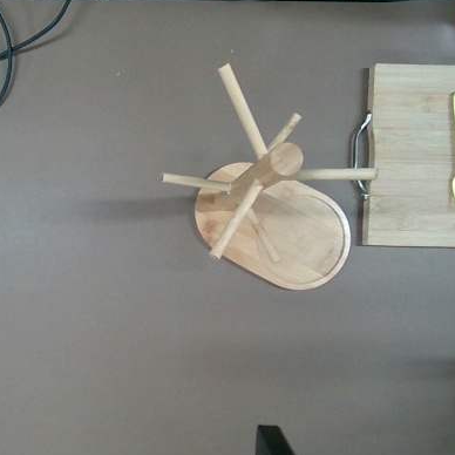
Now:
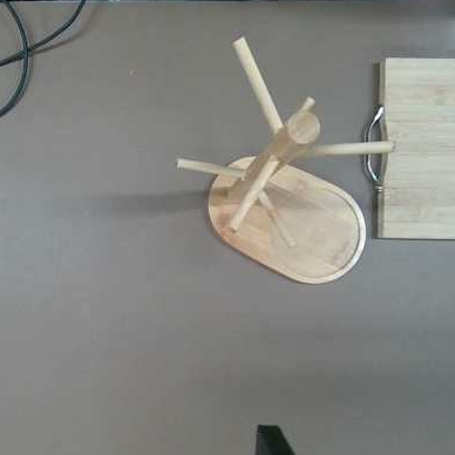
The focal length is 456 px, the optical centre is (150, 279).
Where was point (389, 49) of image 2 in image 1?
[380, 54]
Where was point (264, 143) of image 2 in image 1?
[252, 148]
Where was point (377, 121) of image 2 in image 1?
[364, 128]
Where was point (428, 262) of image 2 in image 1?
[411, 268]
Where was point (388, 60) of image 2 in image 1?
[378, 66]
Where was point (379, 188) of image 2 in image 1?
[365, 195]
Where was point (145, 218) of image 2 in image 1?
[132, 223]
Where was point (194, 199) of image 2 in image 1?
[180, 205]
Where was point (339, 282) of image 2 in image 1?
[323, 288]
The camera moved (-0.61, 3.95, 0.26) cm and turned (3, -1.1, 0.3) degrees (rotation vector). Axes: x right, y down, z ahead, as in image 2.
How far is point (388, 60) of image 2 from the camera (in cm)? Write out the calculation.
Match in image 1: (378, 66)
Lens distortion: small
With the camera's turn undone = (378, 66) rotated by (-3, 1.1, -0.3) degrees = (383, 91)
Disparity in y = 91 - 60 = 31 px
Pixels from centre = 91 - 279 = -188 px
Depth = (focal length * move down - pixels from centre * move ahead) / disparity = (456 * 3.95 - (-188) * 0.26) / 31 = (1801.2 - (-48.88)) / 31 = 1850.08 / 31 = 59.7 cm
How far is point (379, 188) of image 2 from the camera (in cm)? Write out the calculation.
Match in image 1: (365, 195)
Lens distortion: small
With the camera's turn undone = (365, 195) rotated by (-3, 1.1, -0.3) degrees = (374, 218)
Disparity in y = 218 - 188 = 30 px
Pixels from centre = 218 - 279 = -61 px
Depth = (focal length * move down - pixels from centre * move ahead) / disparity = (456 * 3.95 - (-61) * 0.26) / 30 = (1801.2 - (-15.86)) / 30 = 1817.06 / 30 = 60.6 cm
